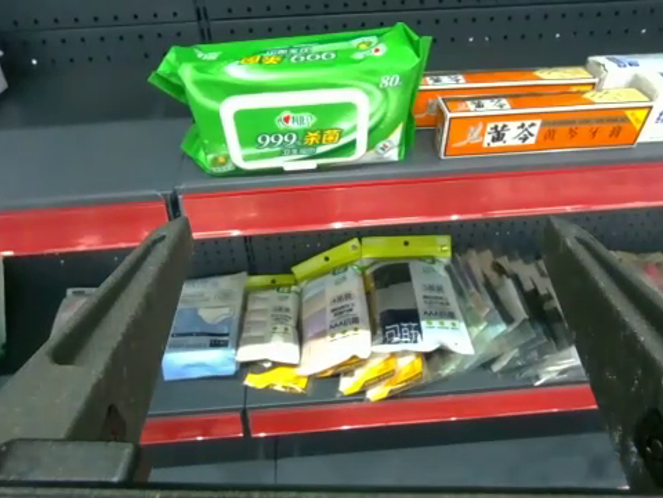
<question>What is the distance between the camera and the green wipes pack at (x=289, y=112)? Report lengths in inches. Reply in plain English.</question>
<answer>Along the camera's viewing axis, the green wipes pack at (x=289, y=112) is 13.8 in out.</answer>
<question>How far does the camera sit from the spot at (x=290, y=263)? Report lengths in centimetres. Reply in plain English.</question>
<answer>The distance between the lens and the spot at (x=290, y=263) is 84.0 cm.</answer>
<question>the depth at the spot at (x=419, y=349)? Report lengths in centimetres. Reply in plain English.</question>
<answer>From the lens, the spot at (x=419, y=349) is about 65.8 cm away.</answer>
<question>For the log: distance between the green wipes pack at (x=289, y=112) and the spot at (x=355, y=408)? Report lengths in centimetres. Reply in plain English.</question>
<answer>The real-world distance between the green wipes pack at (x=289, y=112) and the spot at (x=355, y=408) is approximately 49.5 cm.</answer>
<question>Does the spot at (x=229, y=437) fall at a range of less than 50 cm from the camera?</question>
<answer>No</answer>
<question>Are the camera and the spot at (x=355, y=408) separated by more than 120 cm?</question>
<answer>No</answer>
